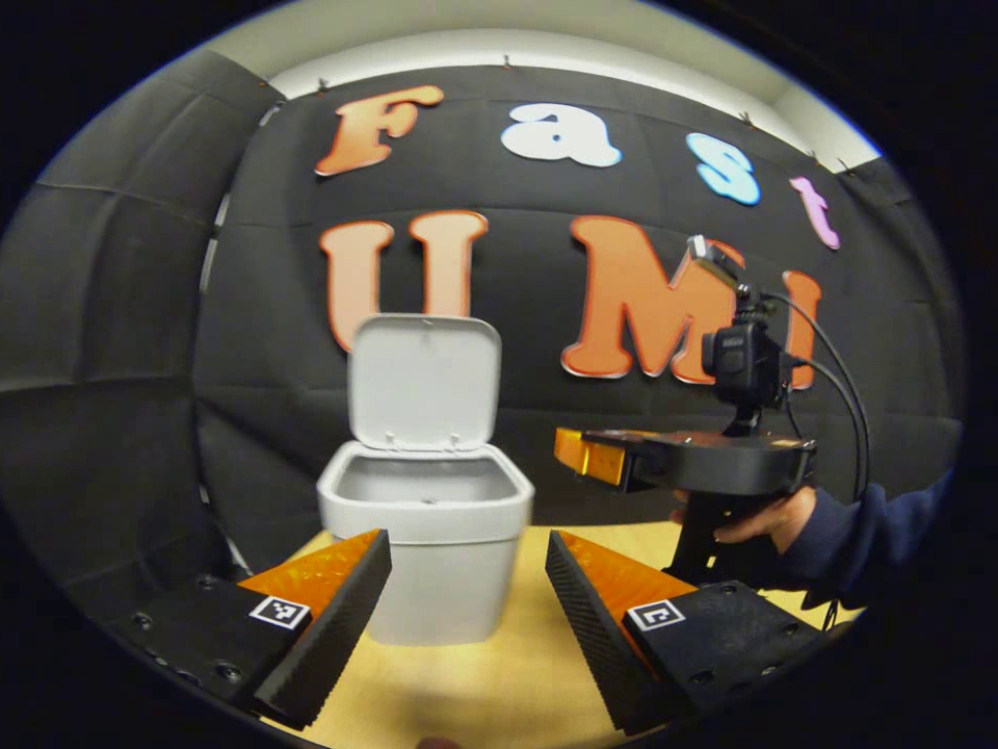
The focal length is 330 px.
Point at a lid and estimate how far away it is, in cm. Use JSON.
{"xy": [424, 360], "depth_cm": 47.1}
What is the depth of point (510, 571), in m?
0.341
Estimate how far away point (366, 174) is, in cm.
59.6
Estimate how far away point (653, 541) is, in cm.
58.6
